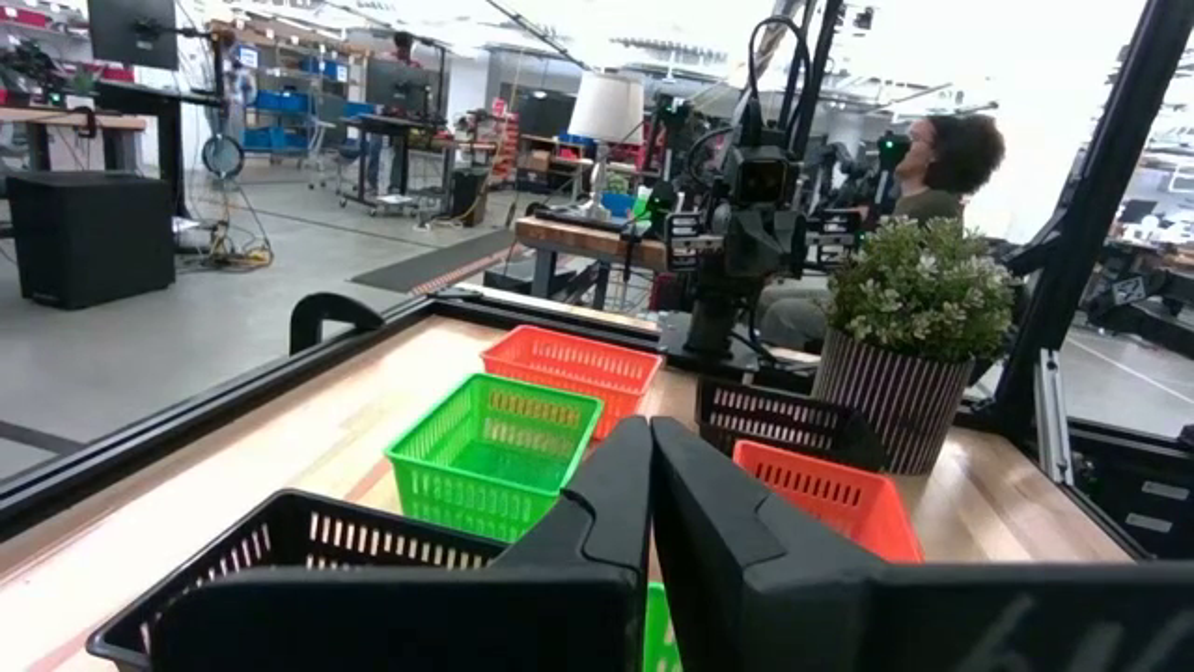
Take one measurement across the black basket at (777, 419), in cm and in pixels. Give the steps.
Actual size ≈ 16.2 cm
Edge pixels: (696, 412), (880, 445)
Apparent size = √((880 − 696)² + (445 − 412)²) = 187 px
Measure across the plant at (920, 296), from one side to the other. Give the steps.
Actual size ≈ 12.5 cm
Edge pixels: (912, 354), (931, 221)
Apparent size = √((931 − 912)² + (354 − 221)²) = 134 px
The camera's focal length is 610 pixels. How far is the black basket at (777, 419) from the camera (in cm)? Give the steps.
Depth = focal length × actual size ÷ apparent size = 610 × 16.2 ÷ 187 = 52.8 cm
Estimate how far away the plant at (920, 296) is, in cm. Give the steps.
Depth = focal length × actual size ÷ apparent size = 610 × 12.5 ÷ 134 = 56.9 cm
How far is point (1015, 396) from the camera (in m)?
0.699
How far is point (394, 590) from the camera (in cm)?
3.4
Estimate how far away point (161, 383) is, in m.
2.206
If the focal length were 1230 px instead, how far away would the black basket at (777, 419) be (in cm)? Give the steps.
Depth = focal length × actual size ÷ apparent size = 1230 × 16.2 ÷ 187 = 106.6 cm
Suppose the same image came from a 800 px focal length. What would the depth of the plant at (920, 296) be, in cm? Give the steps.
Depth = focal length × actual size ÷ apparent size = 800 × 12.5 ÷ 134 = 74.6 cm
